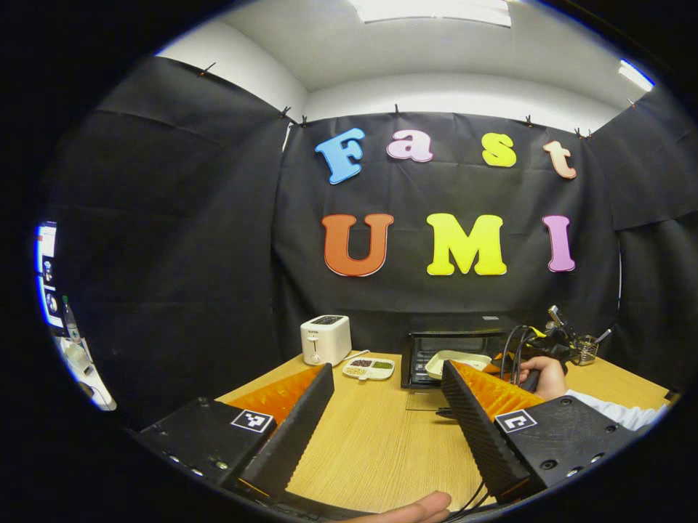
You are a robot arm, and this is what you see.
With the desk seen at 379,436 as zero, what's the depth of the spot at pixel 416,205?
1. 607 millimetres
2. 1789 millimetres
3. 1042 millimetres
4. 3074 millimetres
1.
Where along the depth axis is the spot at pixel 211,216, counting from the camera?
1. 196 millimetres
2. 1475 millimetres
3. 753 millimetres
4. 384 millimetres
3.
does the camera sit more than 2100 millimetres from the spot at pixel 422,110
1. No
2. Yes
1.
